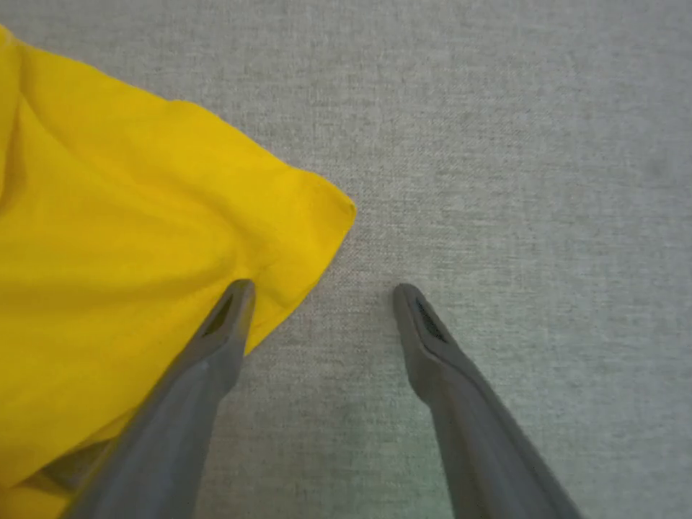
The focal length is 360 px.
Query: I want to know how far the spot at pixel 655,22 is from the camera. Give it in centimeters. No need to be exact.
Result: approximately 14 cm
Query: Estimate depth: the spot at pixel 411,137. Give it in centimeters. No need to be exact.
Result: approximately 12 cm
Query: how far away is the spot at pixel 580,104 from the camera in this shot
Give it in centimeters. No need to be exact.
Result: approximately 13 cm
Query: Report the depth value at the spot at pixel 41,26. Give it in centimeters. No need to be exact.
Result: approximately 11 cm
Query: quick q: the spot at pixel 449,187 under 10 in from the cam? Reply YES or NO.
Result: YES
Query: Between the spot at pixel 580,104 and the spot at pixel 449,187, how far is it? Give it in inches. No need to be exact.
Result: approximately 2 in
